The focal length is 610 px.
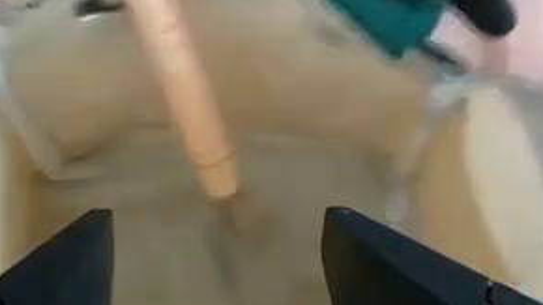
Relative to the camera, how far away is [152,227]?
29.0 cm

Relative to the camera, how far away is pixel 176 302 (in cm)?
28.5

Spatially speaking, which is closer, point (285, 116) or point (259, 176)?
point (285, 116)

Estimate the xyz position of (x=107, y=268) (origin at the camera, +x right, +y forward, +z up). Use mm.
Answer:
(-27, 98, -19)

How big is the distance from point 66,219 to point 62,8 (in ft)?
0.44

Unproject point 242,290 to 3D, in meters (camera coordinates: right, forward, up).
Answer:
(-0.014, 0.289, -0.065)

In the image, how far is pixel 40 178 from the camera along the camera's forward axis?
0.29 metres

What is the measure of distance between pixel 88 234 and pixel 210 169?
12.6cm

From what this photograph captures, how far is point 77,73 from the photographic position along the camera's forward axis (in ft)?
0.76

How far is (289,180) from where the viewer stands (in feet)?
0.97

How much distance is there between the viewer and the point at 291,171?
0.972ft

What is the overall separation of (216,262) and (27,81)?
125mm

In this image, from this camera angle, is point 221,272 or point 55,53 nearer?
point 55,53

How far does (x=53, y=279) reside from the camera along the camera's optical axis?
0.07 metres

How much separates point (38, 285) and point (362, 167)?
23.3cm

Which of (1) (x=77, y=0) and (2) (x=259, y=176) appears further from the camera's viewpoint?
(2) (x=259, y=176)

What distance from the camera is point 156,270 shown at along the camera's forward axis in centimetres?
28.6

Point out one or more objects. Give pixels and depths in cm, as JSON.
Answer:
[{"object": "wooden tool handle", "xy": [180, 79], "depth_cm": 19.2}]
